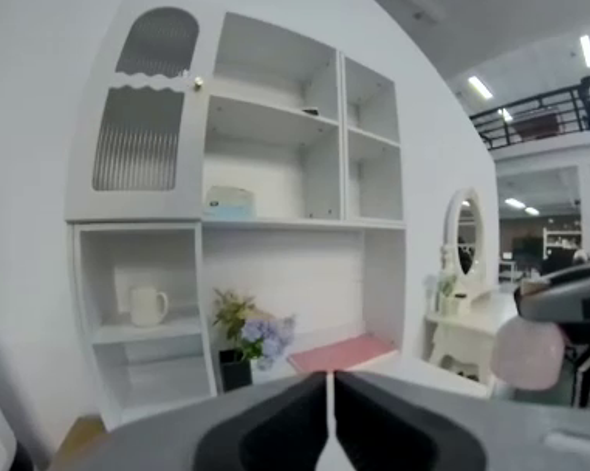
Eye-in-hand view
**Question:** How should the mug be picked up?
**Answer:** By its handle, keeping it upright

**Question:** Let me know the depth of the point at (431, 68).
**Answer:** The camera is 138.9 cm from the point at (431, 68).

**Question:** Based on this photo, what's the distance between the point at (291, 385) and the point at (431, 68)?
**Answer:** About 210.6 cm.

**Question:** the point at (510, 109) or the point at (116, 275) nearer to camera
**Answer:** It looks like the point at (116, 275) is nearer.

**Question:** Depth-wise, which is further back, the point seen at (528, 354) or the point at (308, 240)?
**Answer:** The farther one is the point at (308, 240).

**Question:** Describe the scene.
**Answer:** A white hutch with open shelves and one glass-paneled door stands against a white wall, holding a few items such as a mug, a potted plant with flowers and a pink mat. To the right is a white vanity with an oval mirror, and a larger room with ceiling lights and a railed upper level is visible beyond. Dark gripper fingers reach in from the bottom of the view.

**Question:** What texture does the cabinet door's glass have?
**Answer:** Vertical ribbing

